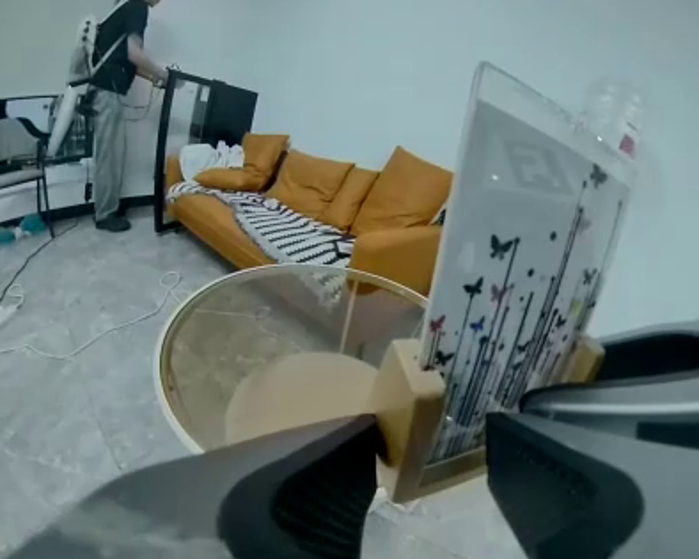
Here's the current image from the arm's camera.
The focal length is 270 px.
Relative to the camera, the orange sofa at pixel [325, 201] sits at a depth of 1318 millimeters.
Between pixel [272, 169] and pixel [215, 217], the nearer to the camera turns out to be pixel [215, 217].
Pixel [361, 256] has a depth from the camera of 754 millimeters.
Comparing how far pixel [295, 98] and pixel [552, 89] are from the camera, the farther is pixel [295, 98].
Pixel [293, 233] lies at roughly 1100 millimeters from the camera.
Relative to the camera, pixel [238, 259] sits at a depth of 1151 millimeters.
